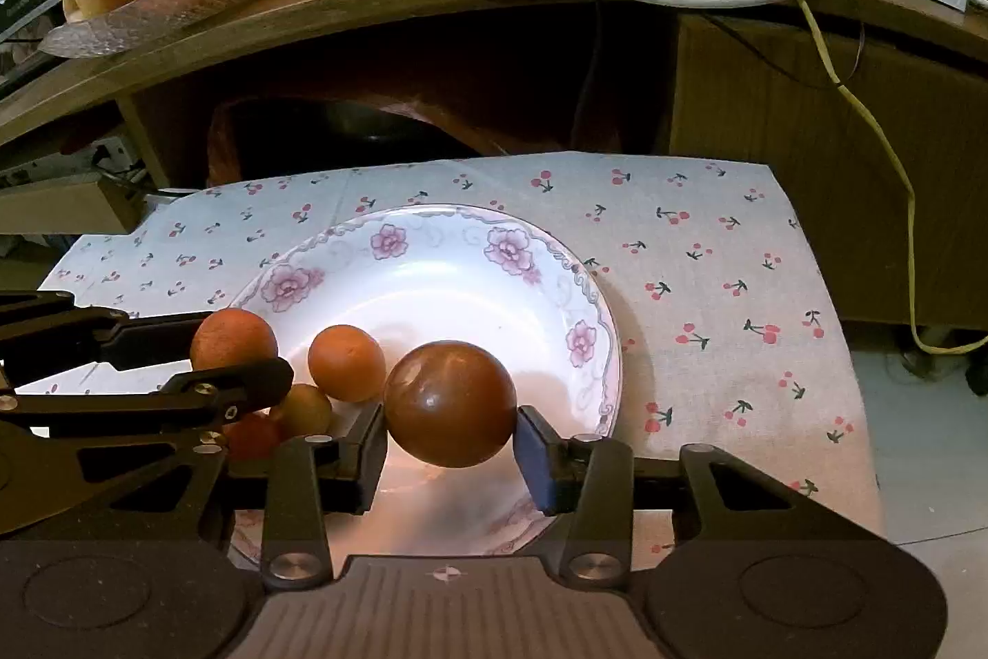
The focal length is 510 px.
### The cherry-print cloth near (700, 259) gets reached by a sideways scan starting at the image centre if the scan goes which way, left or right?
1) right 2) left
1)

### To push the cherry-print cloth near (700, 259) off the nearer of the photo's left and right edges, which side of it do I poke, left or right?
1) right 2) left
2)

